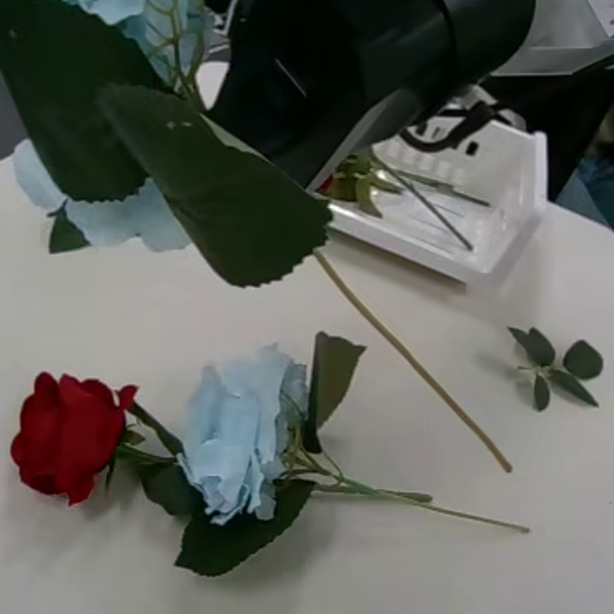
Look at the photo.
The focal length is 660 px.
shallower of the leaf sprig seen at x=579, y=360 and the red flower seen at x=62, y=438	red flower
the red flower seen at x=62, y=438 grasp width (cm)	6.6
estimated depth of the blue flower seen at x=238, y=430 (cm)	40.7
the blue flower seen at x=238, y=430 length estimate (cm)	11.8
